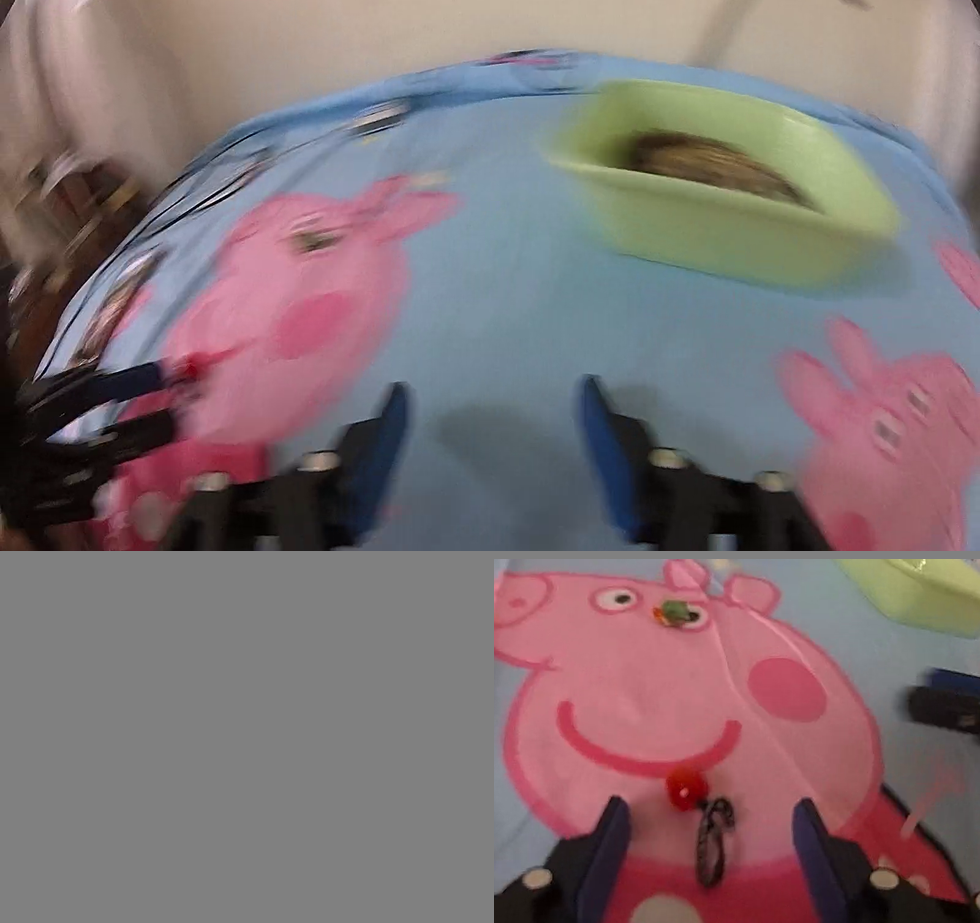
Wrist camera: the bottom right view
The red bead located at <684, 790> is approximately 1.5 centimetres in width.
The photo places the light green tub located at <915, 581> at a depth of 22.9 centimetres.
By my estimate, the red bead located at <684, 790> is 12.7 centimetres from the camera.
